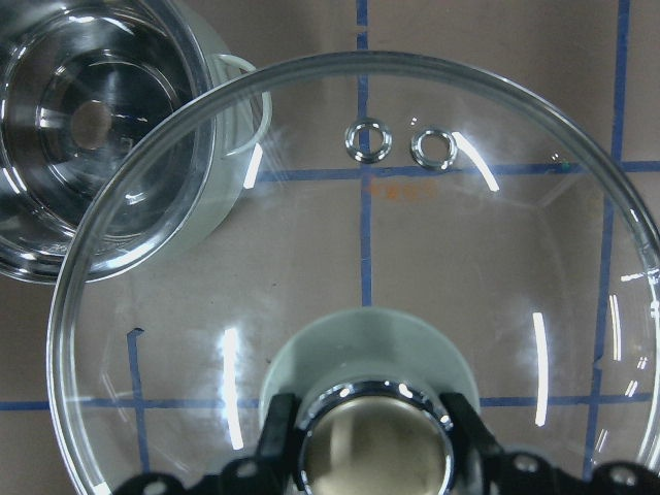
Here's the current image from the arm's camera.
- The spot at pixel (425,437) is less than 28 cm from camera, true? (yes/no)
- yes
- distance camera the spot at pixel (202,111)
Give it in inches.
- 7.2 in
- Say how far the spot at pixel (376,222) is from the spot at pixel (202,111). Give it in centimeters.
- 30.1 cm
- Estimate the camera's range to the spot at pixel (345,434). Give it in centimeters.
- 12.3 cm
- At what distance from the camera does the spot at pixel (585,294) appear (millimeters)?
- 464 mm
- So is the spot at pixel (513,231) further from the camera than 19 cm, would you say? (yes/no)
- yes
